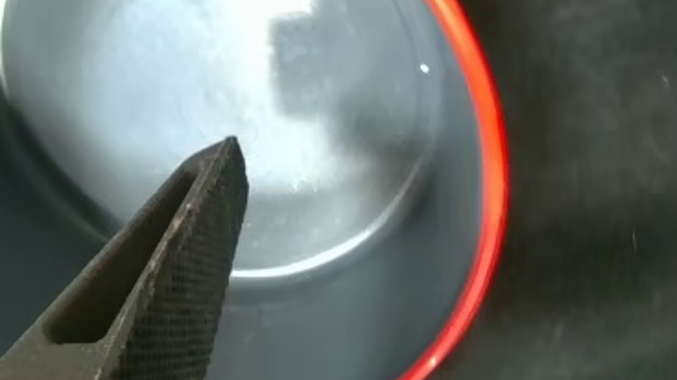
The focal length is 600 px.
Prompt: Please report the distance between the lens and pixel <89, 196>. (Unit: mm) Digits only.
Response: 190

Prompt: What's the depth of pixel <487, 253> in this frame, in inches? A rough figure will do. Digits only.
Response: 5

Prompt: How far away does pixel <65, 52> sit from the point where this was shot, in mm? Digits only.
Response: 172

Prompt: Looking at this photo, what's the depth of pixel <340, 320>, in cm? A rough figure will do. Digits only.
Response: 18

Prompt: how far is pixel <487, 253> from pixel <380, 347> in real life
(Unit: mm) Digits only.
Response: 51

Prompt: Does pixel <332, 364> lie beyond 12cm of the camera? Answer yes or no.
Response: Yes

